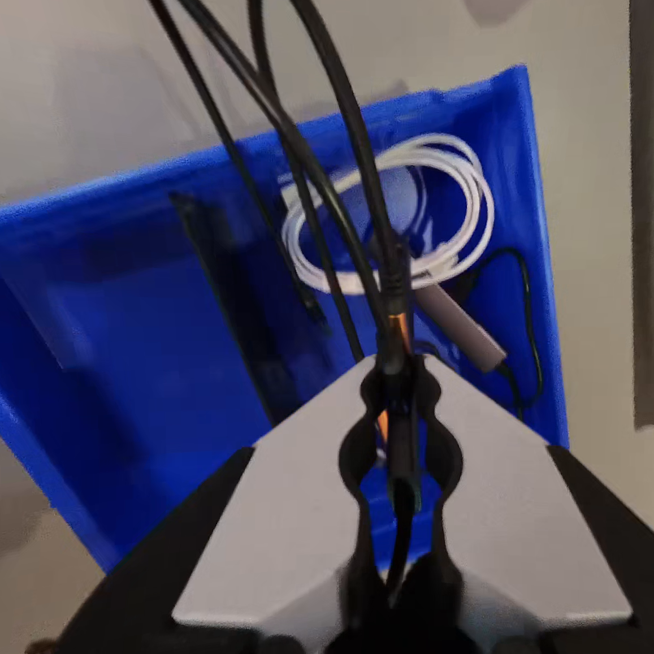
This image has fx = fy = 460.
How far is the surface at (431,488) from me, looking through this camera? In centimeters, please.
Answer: 26.3 centimeters
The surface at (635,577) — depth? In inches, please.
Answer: 2.2 inches
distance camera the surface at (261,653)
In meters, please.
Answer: 0.055 meters
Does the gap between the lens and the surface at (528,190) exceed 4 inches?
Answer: yep
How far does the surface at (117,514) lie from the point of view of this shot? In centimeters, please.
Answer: 31.0 centimeters
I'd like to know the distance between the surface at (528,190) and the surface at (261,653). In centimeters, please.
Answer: 18.8 centimeters
